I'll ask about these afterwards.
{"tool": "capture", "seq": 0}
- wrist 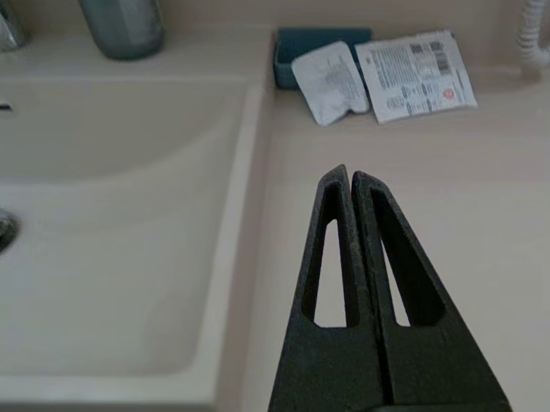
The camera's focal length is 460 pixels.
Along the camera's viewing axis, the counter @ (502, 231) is 37.7 cm out.
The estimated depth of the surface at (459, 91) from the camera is 49.5 cm.
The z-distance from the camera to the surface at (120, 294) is 42.3 cm.
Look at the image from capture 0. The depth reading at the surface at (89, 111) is 49.9 cm.
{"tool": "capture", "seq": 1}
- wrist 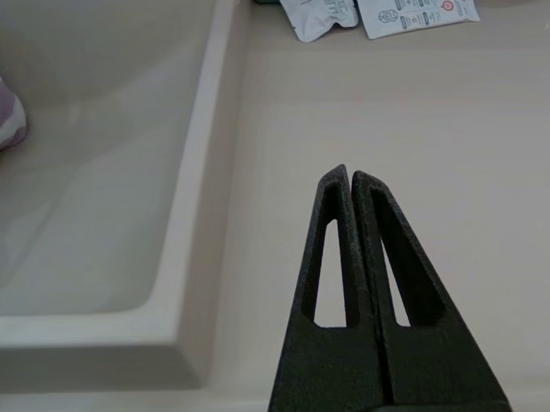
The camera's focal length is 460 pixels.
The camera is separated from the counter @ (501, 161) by 32.8 cm.
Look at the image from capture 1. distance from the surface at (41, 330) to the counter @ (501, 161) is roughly 31.5 cm
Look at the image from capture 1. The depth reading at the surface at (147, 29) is 42.7 cm.
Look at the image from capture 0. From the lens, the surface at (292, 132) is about 48.9 cm away.
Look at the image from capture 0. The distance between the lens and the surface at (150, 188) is 50.7 cm.
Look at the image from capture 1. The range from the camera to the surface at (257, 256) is 29.9 cm.
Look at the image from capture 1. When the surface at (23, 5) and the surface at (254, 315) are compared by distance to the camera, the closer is the surface at (254, 315).
